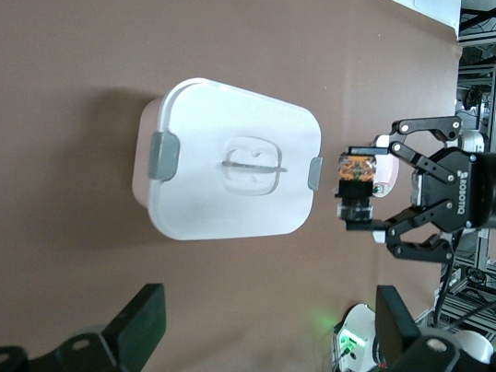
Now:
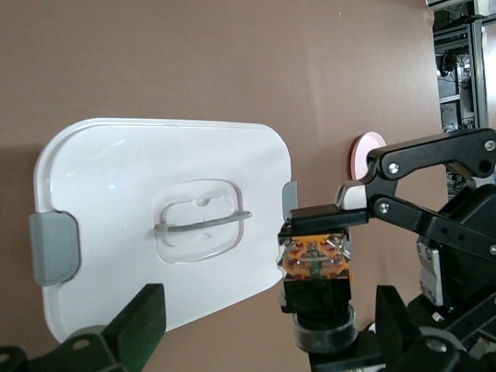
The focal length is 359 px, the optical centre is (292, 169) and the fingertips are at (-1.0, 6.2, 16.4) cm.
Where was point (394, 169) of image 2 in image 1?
[405, 128]
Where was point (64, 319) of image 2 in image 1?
[160, 205]
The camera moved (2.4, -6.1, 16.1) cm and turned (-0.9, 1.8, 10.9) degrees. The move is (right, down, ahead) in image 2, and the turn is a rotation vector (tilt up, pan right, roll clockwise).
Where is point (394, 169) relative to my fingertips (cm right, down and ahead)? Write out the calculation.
Same point in image 1: (405, 128)
Lens distortion: small
With the camera's turn undone = (405, 128) rotated by (0.9, -1.8, -10.9) degrees = (383, 103)
Disparity in y = 103 - 169 = -66 px
Pixels from centre = 103 - 169 = -66 px
Depth = (focal length · move down - pixels from centre · move ahead) / disparity = (359 · (-6.1) - (-66) · 16.1) / (-66) = (-2189.9 - (-1062.6)) / (-66) = -1127.3 / (-66) = 17.1 cm
Right of the camera = (x - centre x) · depth / focal length = (394 - 292) · 17.1 / 359 = 4.9 cm
Down from the camera = (y - centre y) · depth / focal length = (169 - 169) · 17.1 / 359 = 0.0 cm
From the fingertips = (right, down, depth) - fingertips = (4.9, 0.0, 17.1) - (-1.0, 6.2, 16.4) = (5.9, -6.2, 0.7) cm
Between the fingers? no
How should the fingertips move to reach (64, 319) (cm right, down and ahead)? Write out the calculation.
Same point in image 1: (160, 205)
Lens distortion: small
With the camera's turn undone = (160, 205) rotated by (0.9, -1.8, -10.9) degrees = (156, 225)
Disparity in y = 225 - 319 = -94 px
Pixels from centre = 225 - 169 = 56 px
Depth = (focal length · move down - pixels from centre · move ahead) / disparity = (359 · (-6.1) - 56 · 16.1) / (-94) = (-2189.9 - 901.6) / (-94) = -3091.5 / (-94) = 32.9 cm
Right of the camera ≈ -21.2 cm
Down from the camera ≈ 13.9 cm
From the fingertips = (right, down, depth) - fingertips = (-21.2, 13.9, 32.9) - (-1.0, 6.2, 16.4) = (-20.2, 7.7, 16.5) cm
Between the fingers? no
